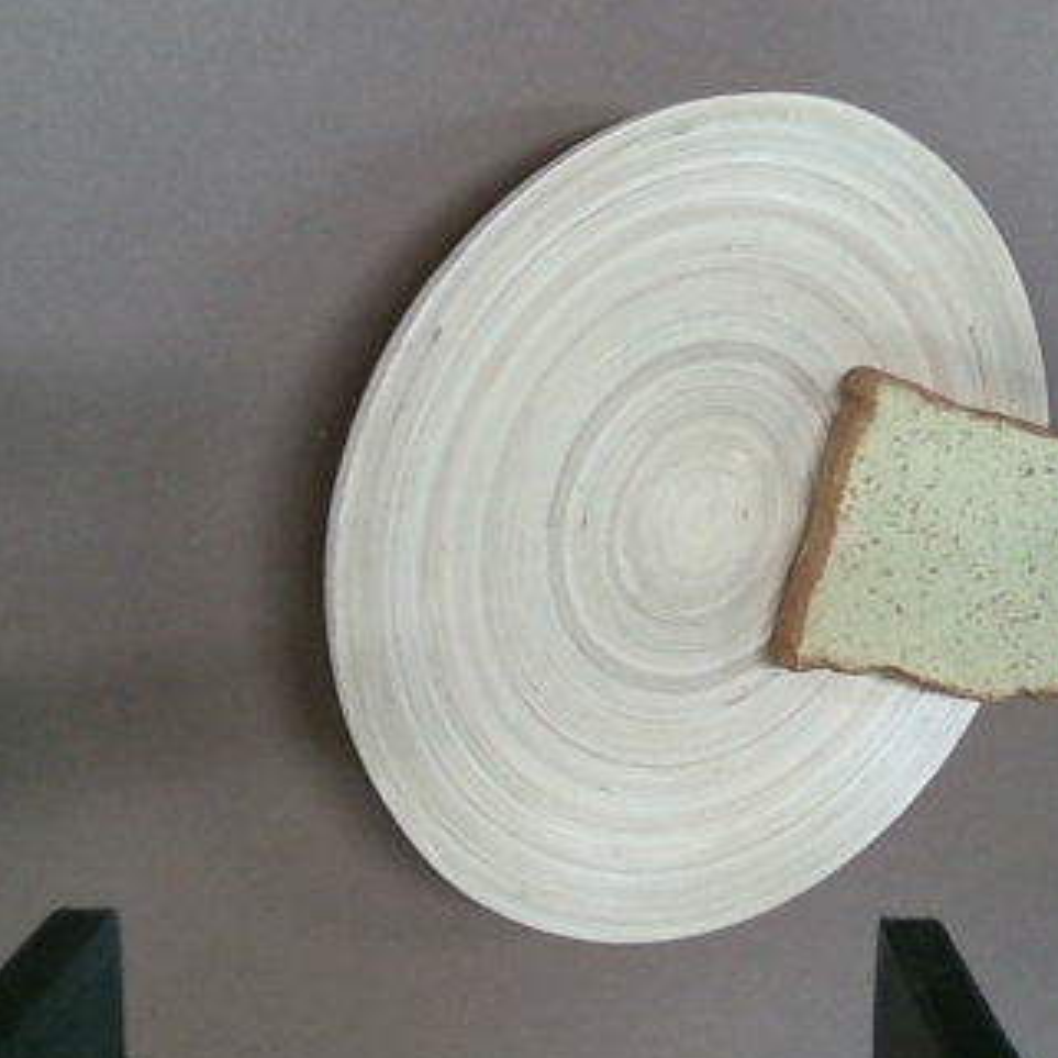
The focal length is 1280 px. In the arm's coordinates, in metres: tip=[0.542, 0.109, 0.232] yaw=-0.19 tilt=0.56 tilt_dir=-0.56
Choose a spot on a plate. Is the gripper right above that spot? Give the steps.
Plate: at (585, 446)
Going straight down, the gripper lands at: (123, 491)
Gap right in the picture ≈ 0.145 m
Gap up in the picture ≈ -0.008 m, ignoring height (the point only appears above the landing spot because of the viewpoint)
Picture right, in the arm's axes = (cos(yaw), sin(yaw)) = (cos(-0.19), sin(-0.19)) = (0.982, -0.189)
Picture up, in the arm's axes = (-sin(yaw), cos(yaw)) = (0.189, 0.982)
Move = gap right * picture right + gap up * picture up = 0.145 * (0.982, -0.189) + (-0.008) * (0.189, 0.982) = (0.141, -0.035) m
New position = tip + move = (0.542, 0.109) + (0.141, -0.035) = (0.683, 0.074) m
Length of the move = sqrt(0.141^2 + (-0.035)^2) = 0.145 m
Lined up (within 0.02 m)? 0.145 >= 0.02, so no
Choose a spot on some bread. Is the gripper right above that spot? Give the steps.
Bread: at (973, 552)
Going straight down, the gripper lands at: (123, 491)
Gap right in the picture ≈ 0.298 m
Gap up in the picture ≈ -0.068 m
Picture right, in the arm's axes = (cos(yaw), sin(yaw)) = (cos(-0.19), sin(-0.19)) = (0.982, -0.189)
Picture up, in the arm's axes = (-sin(yaw), cos(yaw)) = (0.189, 0.982)
Move = gap right * picture right + gap up * picture up = 0.298 * (0.982, -0.189) + (-0.068) * (0.189, 0.982) = (0.280, -0.123) m
New position = tip + move = (0.542, 0.109) + (0.280, -0.123) = (0.822, -0.014) m
Length of the move = sqrt(0.280^2 + (-0.123)^2) = 0.306 m
Lined up (within 0.02 m)? 0.306 >= 0.02, so no
